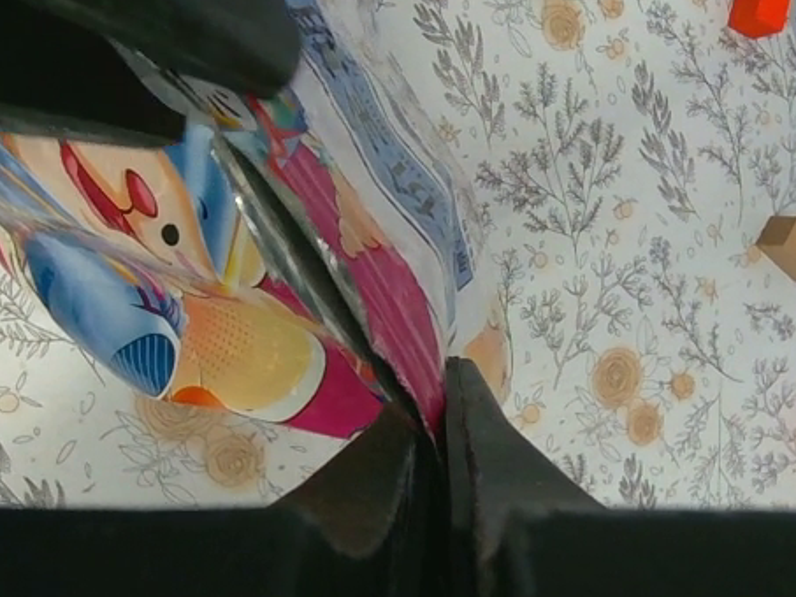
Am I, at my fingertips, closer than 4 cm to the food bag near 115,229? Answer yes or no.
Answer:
no
